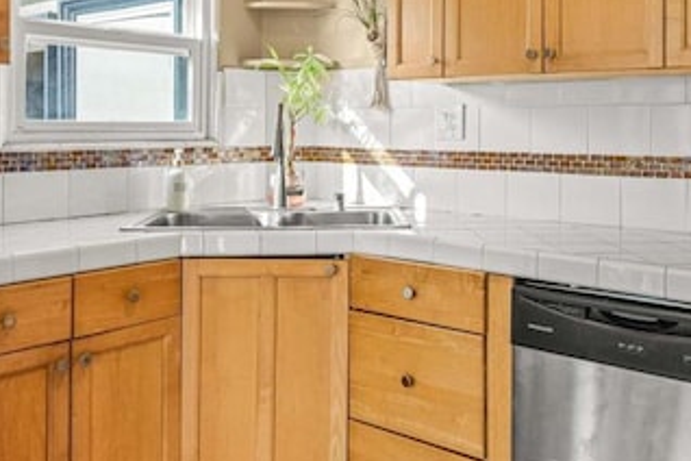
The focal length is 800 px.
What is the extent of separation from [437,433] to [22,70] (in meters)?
1.70

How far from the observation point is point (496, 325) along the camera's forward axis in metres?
2.01

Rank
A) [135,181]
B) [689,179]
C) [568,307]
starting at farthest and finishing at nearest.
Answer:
[135,181]
[689,179]
[568,307]

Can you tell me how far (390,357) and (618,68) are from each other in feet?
3.30

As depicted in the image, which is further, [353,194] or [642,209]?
[353,194]

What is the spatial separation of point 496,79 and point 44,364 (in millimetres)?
1491

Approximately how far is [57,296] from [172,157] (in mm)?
1044

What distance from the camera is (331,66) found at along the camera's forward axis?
3.13 m

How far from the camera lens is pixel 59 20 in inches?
107

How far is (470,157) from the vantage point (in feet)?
9.11

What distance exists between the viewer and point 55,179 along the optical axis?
2.67m

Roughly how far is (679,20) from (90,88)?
1.94 m

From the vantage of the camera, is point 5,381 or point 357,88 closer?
point 5,381

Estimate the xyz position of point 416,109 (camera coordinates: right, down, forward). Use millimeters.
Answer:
(264, -447, 2929)

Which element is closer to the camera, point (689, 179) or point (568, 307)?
point (568, 307)

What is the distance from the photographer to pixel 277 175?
120 inches

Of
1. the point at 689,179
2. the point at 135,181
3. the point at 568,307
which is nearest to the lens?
the point at 568,307

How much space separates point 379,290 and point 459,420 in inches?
16.2

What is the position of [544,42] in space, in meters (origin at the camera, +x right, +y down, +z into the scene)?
(0.57, -0.54, 2.22)

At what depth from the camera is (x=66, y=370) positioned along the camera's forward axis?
2.05m

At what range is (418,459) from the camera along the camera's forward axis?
2.21 metres

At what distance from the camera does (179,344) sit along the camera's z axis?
2.32 meters

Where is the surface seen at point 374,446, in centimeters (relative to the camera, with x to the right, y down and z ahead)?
(9, 61, 232)
